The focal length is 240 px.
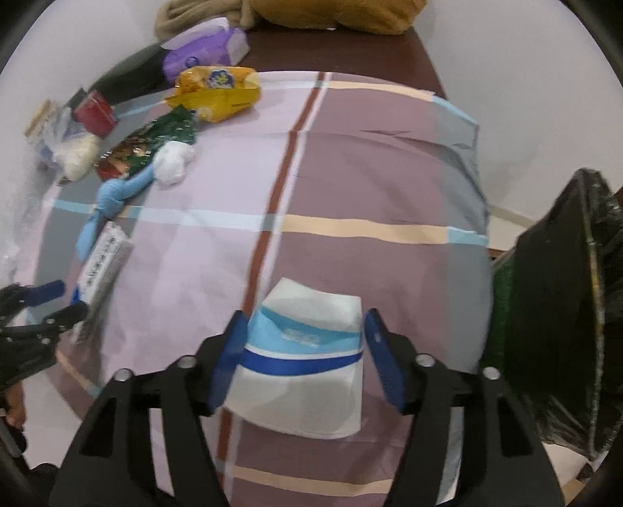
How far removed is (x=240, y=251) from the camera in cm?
18.2

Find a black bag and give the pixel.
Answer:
(564, 332)

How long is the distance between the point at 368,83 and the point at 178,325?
333 mm

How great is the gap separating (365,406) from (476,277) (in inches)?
5.08

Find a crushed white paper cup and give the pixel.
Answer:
(300, 367)

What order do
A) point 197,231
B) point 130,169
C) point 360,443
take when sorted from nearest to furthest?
point 360,443, point 197,231, point 130,169

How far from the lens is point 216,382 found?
7.1 cm

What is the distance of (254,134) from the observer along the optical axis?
22.5 centimetres

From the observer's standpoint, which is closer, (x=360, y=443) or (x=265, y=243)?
(x=360, y=443)

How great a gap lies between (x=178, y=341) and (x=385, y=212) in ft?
0.637

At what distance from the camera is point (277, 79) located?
0.259m

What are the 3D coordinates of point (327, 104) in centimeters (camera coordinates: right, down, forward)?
(2.1, -17.0, 23.4)

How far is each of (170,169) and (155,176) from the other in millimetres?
23

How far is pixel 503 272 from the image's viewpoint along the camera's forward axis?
0.512 ft

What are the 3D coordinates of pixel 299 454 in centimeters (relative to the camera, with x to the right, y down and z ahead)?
(-0.7, 14.3, 12.6)

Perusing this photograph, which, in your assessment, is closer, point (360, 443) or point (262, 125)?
point (360, 443)

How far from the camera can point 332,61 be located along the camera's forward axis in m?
0.281

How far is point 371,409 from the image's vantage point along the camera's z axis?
134 millimetres

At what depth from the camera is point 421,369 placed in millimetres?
69
